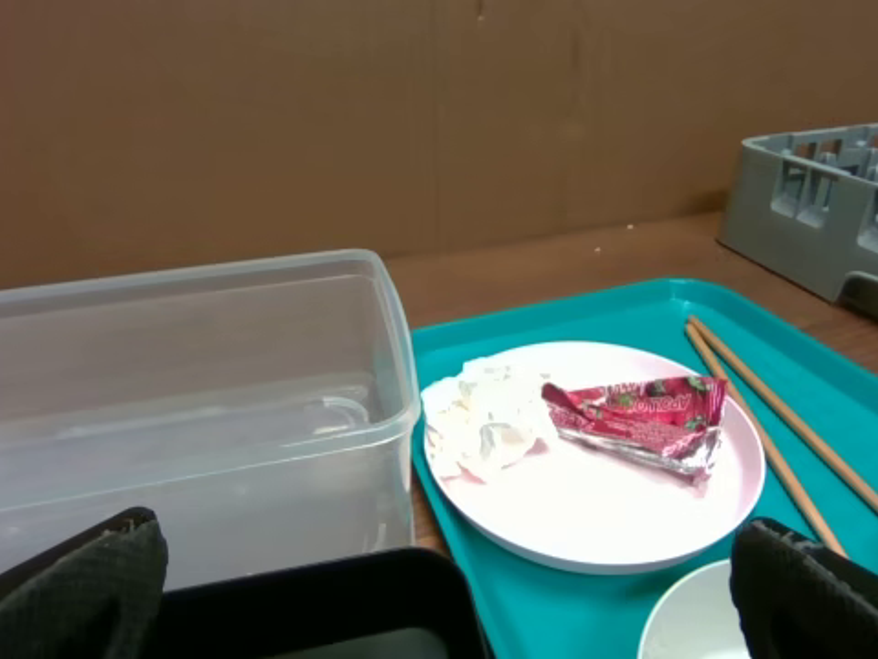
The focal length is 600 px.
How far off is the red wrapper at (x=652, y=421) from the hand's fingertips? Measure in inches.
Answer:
The gap is 10.1in.
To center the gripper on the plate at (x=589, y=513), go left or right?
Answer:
Right for the plate at (x=589, y=513).
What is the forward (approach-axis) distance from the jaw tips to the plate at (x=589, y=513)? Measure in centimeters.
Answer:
The plate at (x=589, y=513) is 16.3cm ahead.
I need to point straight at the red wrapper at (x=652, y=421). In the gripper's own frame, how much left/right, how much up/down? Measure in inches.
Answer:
Move 4.3in right and 4.6in down.
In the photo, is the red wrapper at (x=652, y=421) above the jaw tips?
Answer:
Yes.
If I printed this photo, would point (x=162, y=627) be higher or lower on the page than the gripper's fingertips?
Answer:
Point (x=162, y=627) is lower in the photo.
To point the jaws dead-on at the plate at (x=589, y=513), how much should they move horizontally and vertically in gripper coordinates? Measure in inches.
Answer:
Go 2.8in right and 5.8in down.
